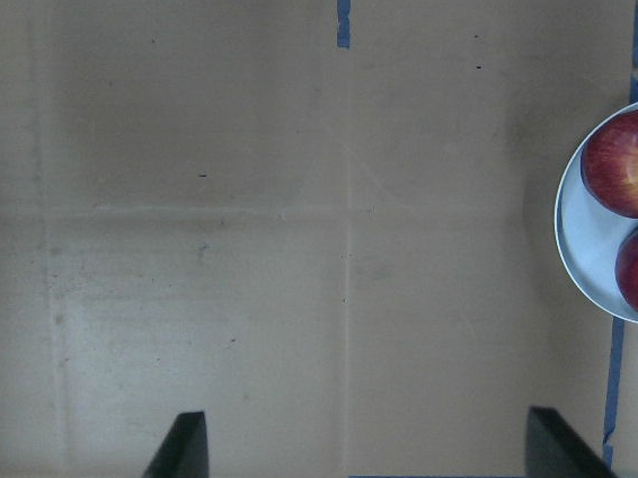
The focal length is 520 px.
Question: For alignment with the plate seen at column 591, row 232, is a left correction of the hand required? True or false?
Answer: False

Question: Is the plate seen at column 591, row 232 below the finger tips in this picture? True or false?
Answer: False.

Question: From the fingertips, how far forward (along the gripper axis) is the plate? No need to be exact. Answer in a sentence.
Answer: The plate is 27 cm ahead.

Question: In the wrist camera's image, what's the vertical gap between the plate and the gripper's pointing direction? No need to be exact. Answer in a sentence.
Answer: Nudge it 3 cm up.

